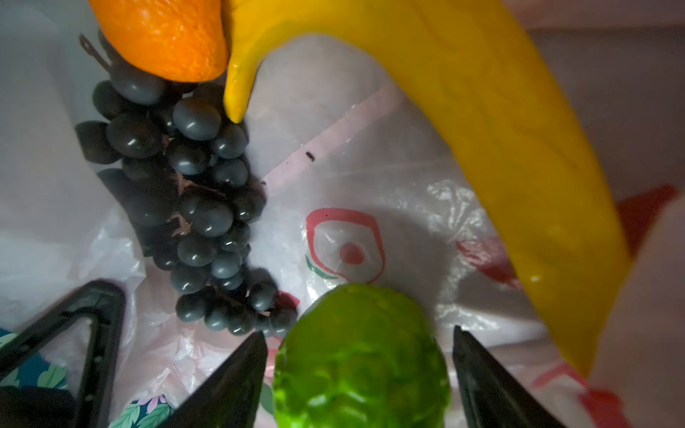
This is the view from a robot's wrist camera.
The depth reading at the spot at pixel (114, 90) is 11 cm.
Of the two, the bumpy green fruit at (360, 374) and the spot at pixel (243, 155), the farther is the spot at pixel (243, 155).
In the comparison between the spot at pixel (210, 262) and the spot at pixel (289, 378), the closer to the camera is the spot at pixel (289, 378).
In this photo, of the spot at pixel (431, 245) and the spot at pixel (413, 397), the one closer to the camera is the spot at pixel (413, 397).
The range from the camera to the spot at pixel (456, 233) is 10 cm.
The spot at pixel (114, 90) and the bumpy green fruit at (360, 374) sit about 15 cm from each other.
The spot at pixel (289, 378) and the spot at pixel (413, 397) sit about 5 cm from each other.
